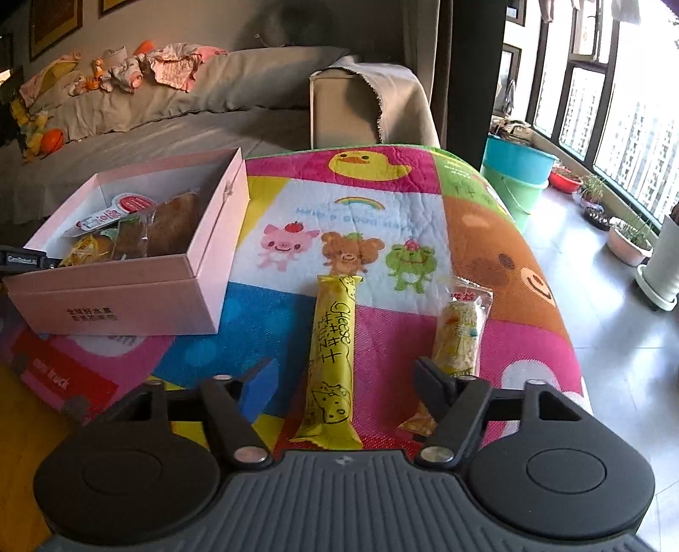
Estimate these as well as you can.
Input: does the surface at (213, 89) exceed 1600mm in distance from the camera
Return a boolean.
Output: false
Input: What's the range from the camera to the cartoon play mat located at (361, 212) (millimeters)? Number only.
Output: 329
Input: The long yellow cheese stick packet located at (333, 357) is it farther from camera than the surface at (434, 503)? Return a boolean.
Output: true
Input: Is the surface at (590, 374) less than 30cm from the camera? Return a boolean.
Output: false
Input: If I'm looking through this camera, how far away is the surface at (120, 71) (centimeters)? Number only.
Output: 93.7
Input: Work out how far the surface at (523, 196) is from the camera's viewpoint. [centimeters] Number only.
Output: 116.5
